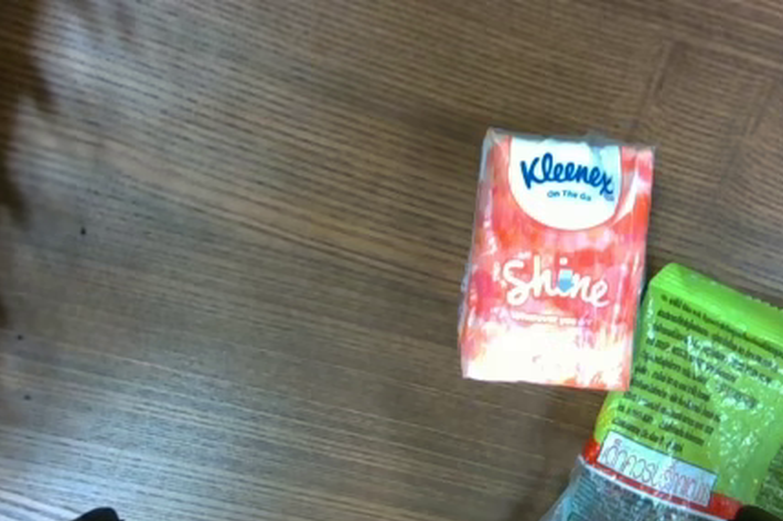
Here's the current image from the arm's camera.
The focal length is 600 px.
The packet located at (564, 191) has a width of 51 mm.
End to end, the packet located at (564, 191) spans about 73 mm.
